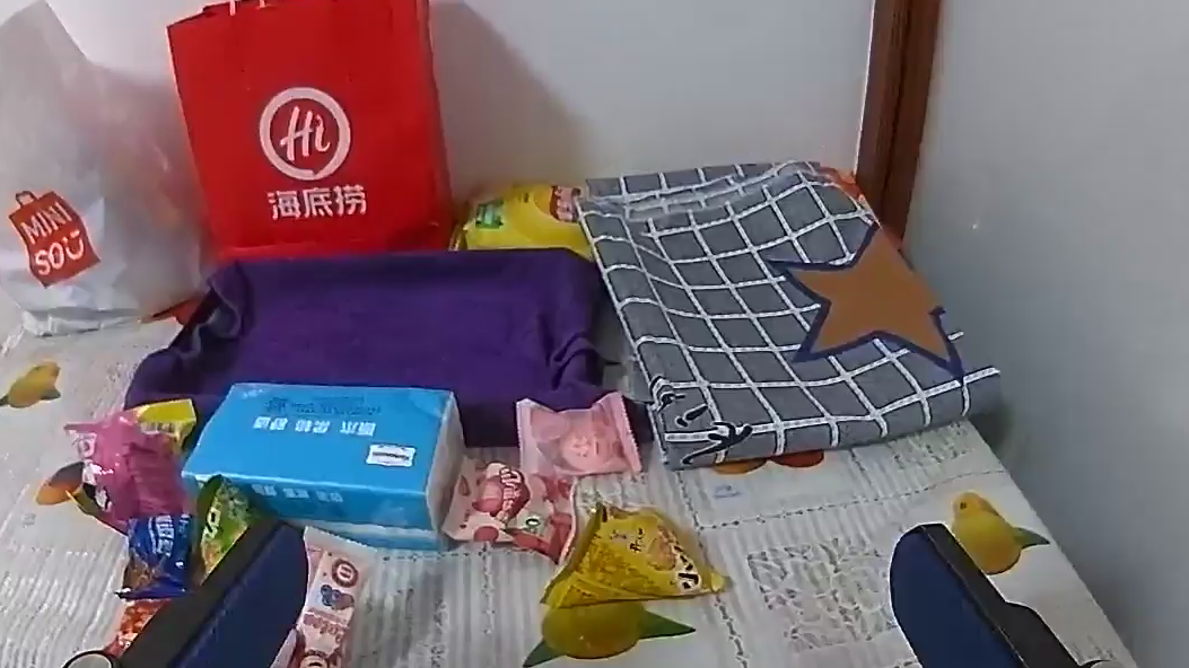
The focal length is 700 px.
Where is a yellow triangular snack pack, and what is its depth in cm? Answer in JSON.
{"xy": [626, 554], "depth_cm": 32.8}
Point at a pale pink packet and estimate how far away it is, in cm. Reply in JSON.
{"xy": [562, 442], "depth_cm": 41.9}
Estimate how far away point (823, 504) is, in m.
0.398
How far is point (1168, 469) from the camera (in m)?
0.359
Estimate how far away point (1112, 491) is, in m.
0.418
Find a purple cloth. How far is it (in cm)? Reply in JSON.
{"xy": [494, 330], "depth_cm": 54.6}
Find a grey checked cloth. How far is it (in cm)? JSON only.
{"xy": [688, 248], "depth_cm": 60.2}
